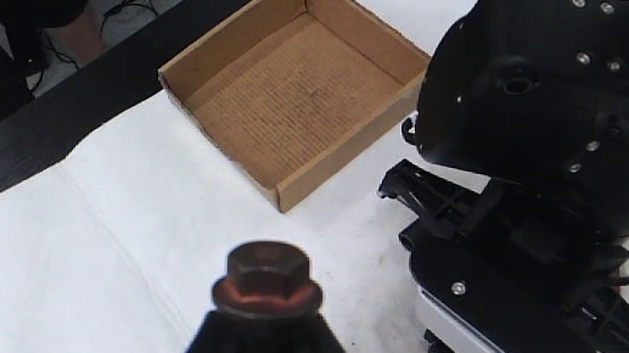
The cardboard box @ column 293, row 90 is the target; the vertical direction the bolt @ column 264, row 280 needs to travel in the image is up.
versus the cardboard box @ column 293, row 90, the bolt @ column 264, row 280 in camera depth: closer
